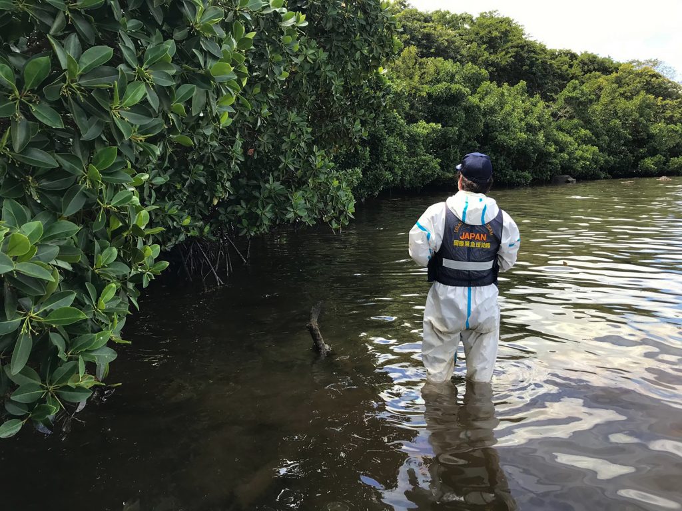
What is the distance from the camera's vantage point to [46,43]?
3379 millimetres

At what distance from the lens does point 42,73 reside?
241 cm

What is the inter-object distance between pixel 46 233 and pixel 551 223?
52.3 ft

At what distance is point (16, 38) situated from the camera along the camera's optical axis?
271cm

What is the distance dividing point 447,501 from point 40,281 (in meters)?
2.80

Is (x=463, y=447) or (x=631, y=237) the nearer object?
(x=463, y=447)

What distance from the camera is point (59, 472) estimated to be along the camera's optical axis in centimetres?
378

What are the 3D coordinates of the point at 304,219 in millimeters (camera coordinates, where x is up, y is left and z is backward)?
(643, 643, -8891)

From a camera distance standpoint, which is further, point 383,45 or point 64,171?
point 383,45

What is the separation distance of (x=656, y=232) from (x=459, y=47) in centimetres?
3105

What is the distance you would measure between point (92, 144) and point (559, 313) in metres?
6.50

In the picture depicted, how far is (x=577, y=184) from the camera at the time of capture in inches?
1373

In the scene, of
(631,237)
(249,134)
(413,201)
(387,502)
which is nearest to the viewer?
(387,502)

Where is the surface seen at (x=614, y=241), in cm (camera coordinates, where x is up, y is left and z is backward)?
(34, -683, -1254)

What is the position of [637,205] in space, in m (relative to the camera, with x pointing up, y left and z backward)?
(2.00, -11.95, -20.20)

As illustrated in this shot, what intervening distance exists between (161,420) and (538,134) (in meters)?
34.7

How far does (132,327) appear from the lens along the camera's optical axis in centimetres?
754

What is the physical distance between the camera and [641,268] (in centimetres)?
961

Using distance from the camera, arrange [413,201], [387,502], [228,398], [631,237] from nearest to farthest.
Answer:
[387,502]
[228,398]
[631,237]
[413,201]

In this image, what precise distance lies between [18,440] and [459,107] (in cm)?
2838

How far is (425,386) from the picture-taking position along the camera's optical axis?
5.03 m

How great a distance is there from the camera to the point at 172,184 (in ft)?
24.3

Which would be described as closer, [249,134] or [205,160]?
[205,160]
